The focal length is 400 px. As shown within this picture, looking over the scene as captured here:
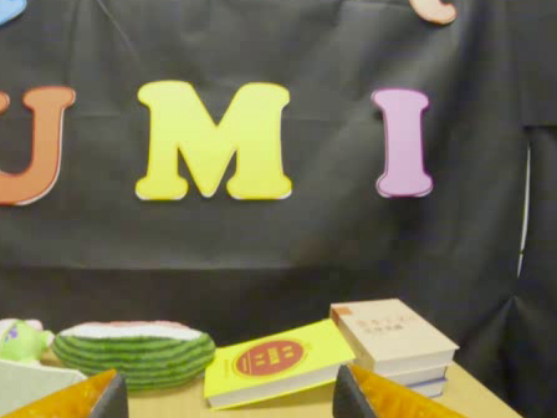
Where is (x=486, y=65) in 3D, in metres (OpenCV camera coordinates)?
(0.624, -0.478, 0.986)

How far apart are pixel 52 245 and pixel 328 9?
3.140 ft

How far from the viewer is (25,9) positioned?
734mm

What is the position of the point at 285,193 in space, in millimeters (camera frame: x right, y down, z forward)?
(16, -41, 920)

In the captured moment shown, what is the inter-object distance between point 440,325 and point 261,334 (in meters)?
0.514

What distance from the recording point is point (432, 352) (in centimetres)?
61.3

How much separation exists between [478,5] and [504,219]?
2.463ft

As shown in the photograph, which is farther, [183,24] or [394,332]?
[183,24]

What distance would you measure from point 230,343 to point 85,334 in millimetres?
411

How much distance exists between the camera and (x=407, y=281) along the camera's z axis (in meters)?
1.003

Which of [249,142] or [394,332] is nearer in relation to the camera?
[394,332]

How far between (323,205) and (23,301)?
78.1 cm

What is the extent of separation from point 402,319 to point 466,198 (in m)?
0.464

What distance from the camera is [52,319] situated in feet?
2.700

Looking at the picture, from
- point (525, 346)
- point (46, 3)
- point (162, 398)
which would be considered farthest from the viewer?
point (525, 346)

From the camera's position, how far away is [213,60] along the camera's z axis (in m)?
0.867

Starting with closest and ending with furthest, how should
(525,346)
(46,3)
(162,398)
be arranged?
(162,398) → (46,3) → (525,346)

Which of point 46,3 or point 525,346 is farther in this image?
point 525,346

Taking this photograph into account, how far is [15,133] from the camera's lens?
30.49 inches

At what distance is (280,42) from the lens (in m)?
0.895

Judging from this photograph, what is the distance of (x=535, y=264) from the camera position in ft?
3.172

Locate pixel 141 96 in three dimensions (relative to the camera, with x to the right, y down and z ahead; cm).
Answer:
(-30.6, -29.6, 83.9)

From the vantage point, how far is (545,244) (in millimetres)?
935
